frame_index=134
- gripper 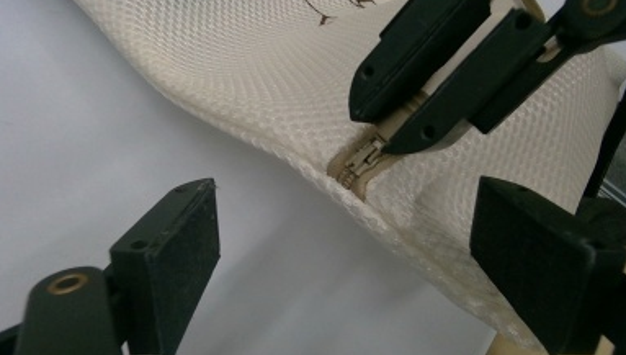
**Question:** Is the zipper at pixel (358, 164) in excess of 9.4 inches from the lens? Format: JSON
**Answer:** {"answer": false}

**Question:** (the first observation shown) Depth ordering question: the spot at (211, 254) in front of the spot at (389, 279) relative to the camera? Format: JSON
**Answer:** {"answer": true}

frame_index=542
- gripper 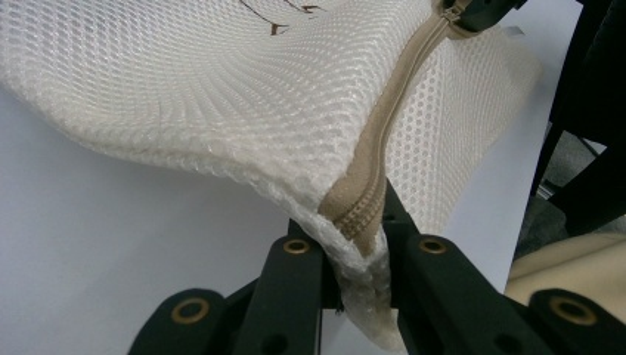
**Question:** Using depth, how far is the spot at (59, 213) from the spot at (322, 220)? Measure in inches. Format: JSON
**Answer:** {"answer_in": 4.0}

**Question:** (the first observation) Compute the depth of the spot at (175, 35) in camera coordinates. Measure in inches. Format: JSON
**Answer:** {"answer_in": 7.1}

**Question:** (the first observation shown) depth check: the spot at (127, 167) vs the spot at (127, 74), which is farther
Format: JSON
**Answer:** {"answer": "spot at (127, 74)"}

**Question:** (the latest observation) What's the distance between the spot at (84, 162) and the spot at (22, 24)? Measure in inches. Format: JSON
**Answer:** {"answer_in": 2.0}

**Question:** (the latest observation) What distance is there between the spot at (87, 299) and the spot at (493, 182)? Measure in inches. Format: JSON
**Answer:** {"answer_in": 8.1}

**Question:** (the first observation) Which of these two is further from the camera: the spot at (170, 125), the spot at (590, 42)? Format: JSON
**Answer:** {"answer": "spot at (170, 125)"}

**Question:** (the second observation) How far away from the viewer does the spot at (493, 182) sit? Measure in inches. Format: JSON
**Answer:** {"answer_in": 7.6}

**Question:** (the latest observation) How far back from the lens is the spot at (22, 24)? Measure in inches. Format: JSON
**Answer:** {"answer_in": 4.2}

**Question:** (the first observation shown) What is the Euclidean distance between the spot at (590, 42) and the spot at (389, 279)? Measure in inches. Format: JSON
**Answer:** {"answer_in": 4.5}

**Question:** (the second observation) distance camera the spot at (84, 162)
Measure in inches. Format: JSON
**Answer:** {"answer_in": 5.0}

